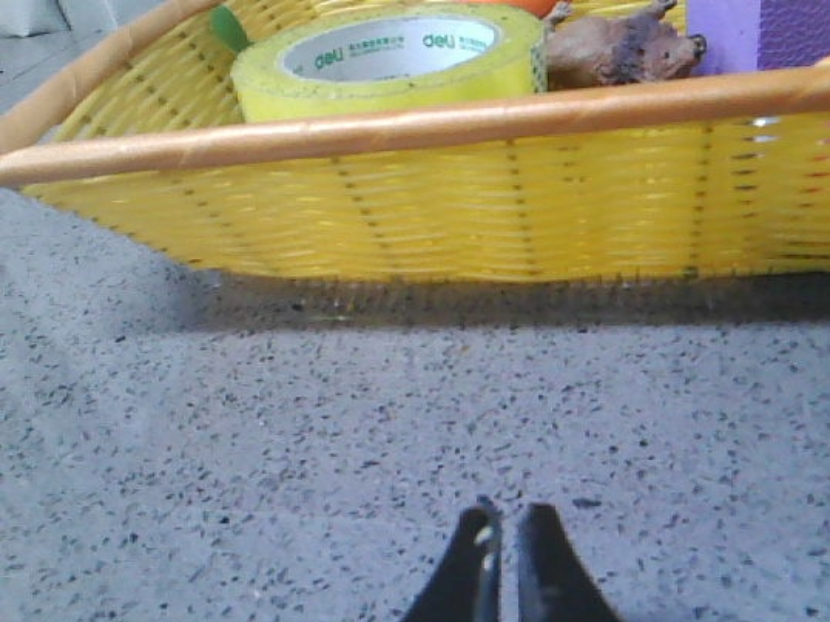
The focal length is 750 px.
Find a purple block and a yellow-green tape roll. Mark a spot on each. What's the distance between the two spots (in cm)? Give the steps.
Purple block: pixel (752, 34), depth ≈ 29.4 cm
Yellow-green tape roll: pixel (434, 53), depth ≈ 30.9 cm
Difference in the image plane ≈ 12.4 cm
Depth difference = 30.9 - 29.4 = 1.5 cm
Distance = sqrt(difference in the image plane^2 + depth difference^2) = sqrt(12.4^2 + 1.5^2) = 12.5 cm
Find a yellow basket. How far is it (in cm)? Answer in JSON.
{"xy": [827, 169], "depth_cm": 18.2}
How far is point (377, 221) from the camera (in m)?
0.214
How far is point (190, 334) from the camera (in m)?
0.247
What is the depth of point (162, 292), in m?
0.269
